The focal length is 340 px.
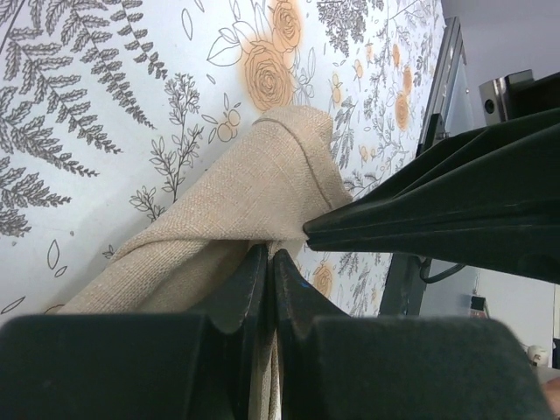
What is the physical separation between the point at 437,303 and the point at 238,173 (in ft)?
1.610

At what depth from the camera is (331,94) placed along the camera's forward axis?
0.247m

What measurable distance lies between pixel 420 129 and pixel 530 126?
1.066 ft

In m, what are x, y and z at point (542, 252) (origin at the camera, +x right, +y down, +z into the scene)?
(0.072, 0.011, 0.091)

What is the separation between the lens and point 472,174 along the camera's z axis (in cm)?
9.9

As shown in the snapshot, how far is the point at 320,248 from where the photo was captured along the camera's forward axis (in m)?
0.139

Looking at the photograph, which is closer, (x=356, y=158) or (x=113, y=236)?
(x=113, y=236)

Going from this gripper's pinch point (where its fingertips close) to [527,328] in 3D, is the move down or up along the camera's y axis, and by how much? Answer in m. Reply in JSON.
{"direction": "down", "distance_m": 0.411}

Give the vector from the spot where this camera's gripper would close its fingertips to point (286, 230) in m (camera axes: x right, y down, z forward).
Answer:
(0.007, -0.011, -0.011)

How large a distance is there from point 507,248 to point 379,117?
0.242 metres

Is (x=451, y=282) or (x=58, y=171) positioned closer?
(x=58, y=171)

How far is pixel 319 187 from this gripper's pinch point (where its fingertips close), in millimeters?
36

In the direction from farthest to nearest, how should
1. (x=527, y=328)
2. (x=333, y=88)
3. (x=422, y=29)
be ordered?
(x=527, y=328) → (x=422, y=29) → (x=333, y=88)

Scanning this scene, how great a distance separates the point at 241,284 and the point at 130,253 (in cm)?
4.3

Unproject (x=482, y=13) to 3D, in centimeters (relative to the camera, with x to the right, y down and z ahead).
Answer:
(31.6, -30.1, 51.2)

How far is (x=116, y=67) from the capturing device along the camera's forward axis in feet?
0.412

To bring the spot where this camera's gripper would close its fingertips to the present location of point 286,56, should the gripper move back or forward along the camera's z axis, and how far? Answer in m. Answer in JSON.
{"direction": "forward", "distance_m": 0.055}

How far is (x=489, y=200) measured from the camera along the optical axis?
97 millimetres

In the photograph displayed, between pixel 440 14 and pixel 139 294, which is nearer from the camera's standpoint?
pixel 139 294

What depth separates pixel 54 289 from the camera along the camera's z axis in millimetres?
112

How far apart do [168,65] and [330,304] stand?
11.8cm

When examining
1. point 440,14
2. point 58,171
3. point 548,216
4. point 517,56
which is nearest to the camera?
point 548,216

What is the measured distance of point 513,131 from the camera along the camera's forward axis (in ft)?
0.389

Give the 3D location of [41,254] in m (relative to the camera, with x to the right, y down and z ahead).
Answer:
(-0.074, 0.013, 0.109)

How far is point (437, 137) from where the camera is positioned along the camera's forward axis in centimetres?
45.8

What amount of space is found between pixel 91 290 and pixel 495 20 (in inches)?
25.52

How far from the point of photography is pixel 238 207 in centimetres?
12.3
